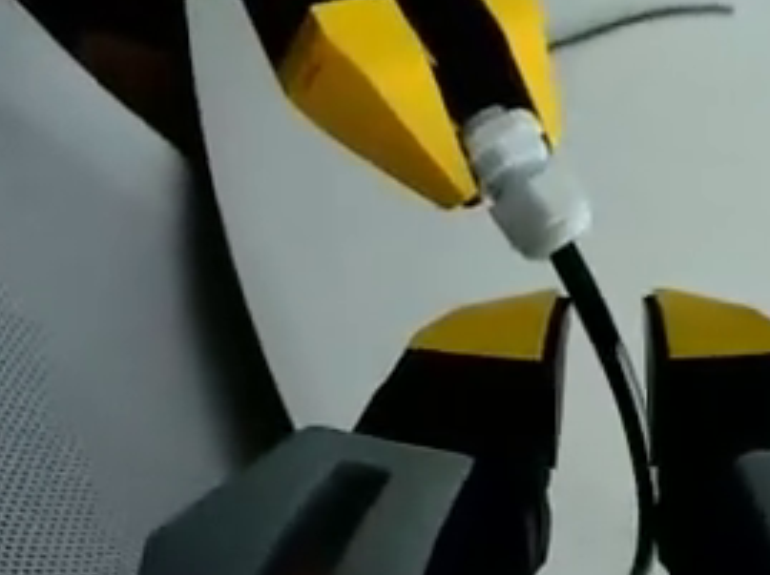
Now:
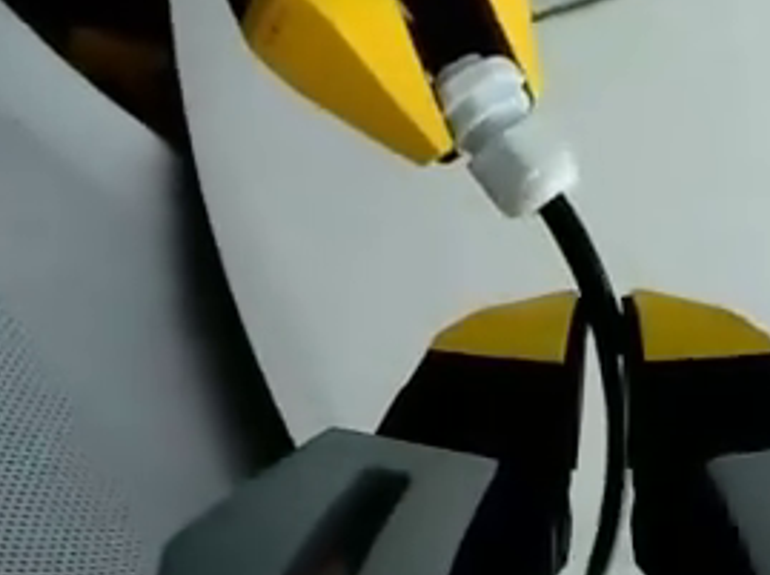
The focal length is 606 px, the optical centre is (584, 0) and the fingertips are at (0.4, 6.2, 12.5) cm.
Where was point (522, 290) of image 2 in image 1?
[503, 289]
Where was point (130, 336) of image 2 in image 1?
[144, 336]
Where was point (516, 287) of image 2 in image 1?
[498, 288]
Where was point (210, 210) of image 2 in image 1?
[224, 217]
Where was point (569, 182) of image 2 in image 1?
[583, 228]
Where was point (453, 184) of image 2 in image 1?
[474, 224]
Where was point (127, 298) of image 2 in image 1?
[141, 300]
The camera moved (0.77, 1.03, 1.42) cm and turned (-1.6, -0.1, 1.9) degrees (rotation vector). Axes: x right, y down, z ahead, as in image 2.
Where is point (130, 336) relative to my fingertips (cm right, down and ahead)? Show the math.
Same point in image 1: (144, 336)
Lens distortion: too large to triangulate
Estimated depth ~ 19.7 cm
Right of the camera ~ -22.1 cm
Down from the camera ~ 16.3 cm
From the fingertips = (right, down, depth) - fingertips = (-22.1, 16.3, 19.7) - (0.4, 6.2, 12.5) = (-22.5, 10.1, 7.2) cm
Between the fingers? no
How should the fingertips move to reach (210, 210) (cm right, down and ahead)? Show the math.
Same point in image 1: (224, 217)
Lens distortion: too large to triangulate
Estimated depth ~ 27.3 cm
Right of the camera ~ -20.6 cm
Down from the camera ~ 11.6 cm
From the fingertips = (right, down, depth) - fingertips = (-20.6, 11.6, 27.3) - (0.4, 6.2, 12.5) = (-21.0, 5.4, 14.8) cm
Between the fingers? no
